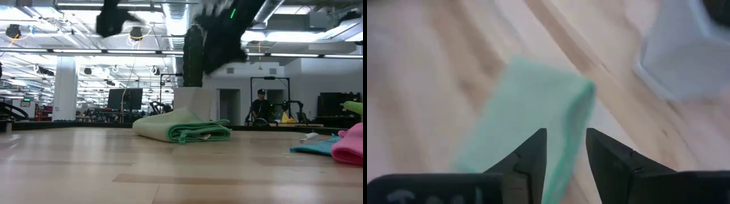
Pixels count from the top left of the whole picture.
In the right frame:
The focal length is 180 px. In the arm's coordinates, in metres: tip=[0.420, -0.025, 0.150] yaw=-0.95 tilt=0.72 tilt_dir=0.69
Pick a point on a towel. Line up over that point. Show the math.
Towel: at (531, 107)
Spot straight below the gripper: (563, 156)
Offset right in the picture ~ -0.047 m
Offset up in the picture ~ 0.070 m
Picture right, in the arm's axes = (cos(yaw), sin(yaw)) = (cos(-0.95), sin(-0.95)) = (0.582, -0.813)
Picture up, in the arm's axes = (-sin(yaw), cos(yaw)) = (0.813, 0.582)
Move = offset right * picture right + offset up * picture up = -0.047 * (0.582, -0.813) + 0.070 * (0.813, 0.582) = (0.030, 0.079) m
Goal = tip + move = (0.420, -0.025) + (0.030, 0.079) = (0.450, 0.054) m
Distance to move = sqrt(0.030**2 + 0.079**2) = 0.085 m
Lined up before moving (within 0.02 m)? 0.085 >= 0.02, so no
